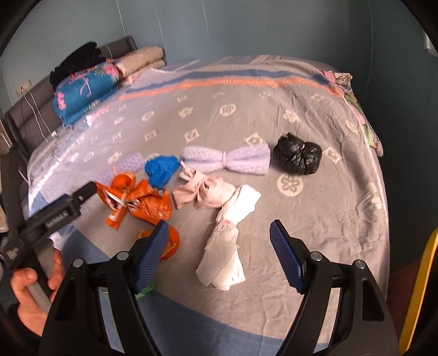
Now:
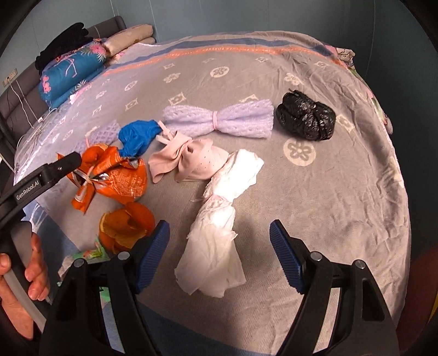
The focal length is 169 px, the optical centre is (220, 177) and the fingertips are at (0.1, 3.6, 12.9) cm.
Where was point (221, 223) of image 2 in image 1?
[229, 239]
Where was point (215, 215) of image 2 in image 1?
[224, 234]
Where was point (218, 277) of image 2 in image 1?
[225, 276]
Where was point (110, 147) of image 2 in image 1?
[142, 180]
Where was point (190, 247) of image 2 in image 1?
[207, 255]
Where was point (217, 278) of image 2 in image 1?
[224, 277]
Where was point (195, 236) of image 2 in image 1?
[210, 247]
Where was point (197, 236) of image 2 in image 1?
[212, 247]
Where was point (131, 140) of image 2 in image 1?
[157, 173]
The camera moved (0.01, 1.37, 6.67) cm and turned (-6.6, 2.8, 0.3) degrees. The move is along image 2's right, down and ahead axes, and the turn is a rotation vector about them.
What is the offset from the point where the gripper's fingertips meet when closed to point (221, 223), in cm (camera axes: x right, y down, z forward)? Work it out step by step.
In image 1: (229, 239)
Lens distortion: small
With the camera's turn undone = (229, 239) rotated by (6.6, -2.8, -0.3) degrees = (221, 218)
Parallax in y = 218 − 223 = -5 px, too small to triangulate
Depth by eye ≈ 13.1 cm
Right of the camera = (x − centre x) × depth ÷ focal length = (221 − 220) × 13.1 ÷ 169 = 0.1 cm
Down from the camera = (y − centre y) × depth ÷ focal length = (223 − 177) × 13.1 ÷ 169 = 3.6 cm
From the fingertips = (right, down, depth) − fingertips = (0.1, 3.6, 13.1) − (0.1, 3.6, 12.9) = (0.0, 0.0, 0.2) cm
Between the fingers? yes
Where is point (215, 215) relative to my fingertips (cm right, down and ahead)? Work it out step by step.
In image 1: (224, 234)
Lens distortion: small
With the camera's turn undone = (224, 234) rotated by (6.6, -2.8, -0.3) degrees = (216, 213)
Parallax in y = 213 − 215 = -2 px, too small to triangulate
Depth by eye ≈ 13.5 cm
Right of the camera = (x − centre x) × depth ÷ focal length = (215 − 220) × 13.5 ÷ 169 = -0.4 cm
Down from the camera = (y − centre y) × depth ÷ focal length = (215 − 177) × 13.5 ÷ 169 = 3.0 cm
From the fingertips = (right, down, depth) − fingertips = (-0.4, 3.0, 13.5) − (0.1, 3.6, 12.9) = (-0.5, -0.6, 0.6) cm
Between the fingers? maybe
